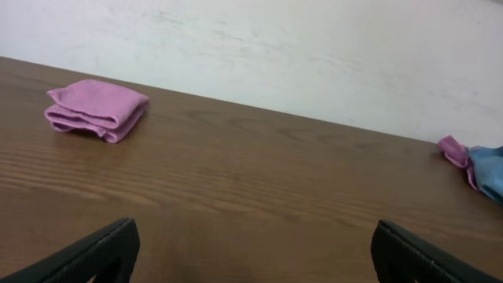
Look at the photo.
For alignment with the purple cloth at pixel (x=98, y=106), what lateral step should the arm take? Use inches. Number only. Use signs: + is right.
-8.9
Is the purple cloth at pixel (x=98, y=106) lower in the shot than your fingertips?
no
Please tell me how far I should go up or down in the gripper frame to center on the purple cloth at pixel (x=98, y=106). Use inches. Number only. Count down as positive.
1.7
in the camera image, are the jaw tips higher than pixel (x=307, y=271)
yes
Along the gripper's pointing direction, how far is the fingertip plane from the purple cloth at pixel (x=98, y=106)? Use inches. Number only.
11.2
